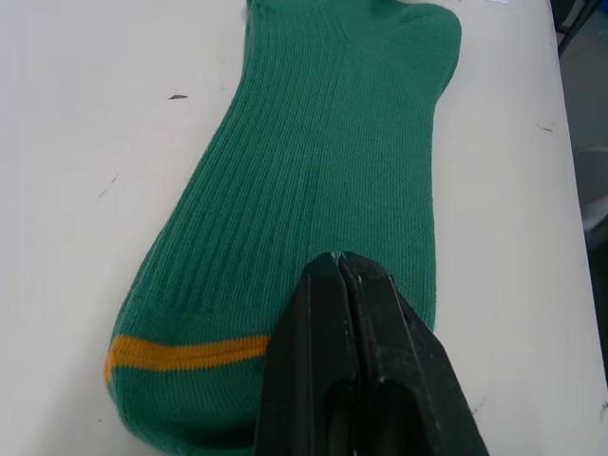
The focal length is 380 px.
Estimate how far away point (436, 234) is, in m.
0.12
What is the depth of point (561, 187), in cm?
14.0
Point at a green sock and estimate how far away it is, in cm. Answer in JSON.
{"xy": [313, 168], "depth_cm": 11.4}
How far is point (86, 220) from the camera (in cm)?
11.8
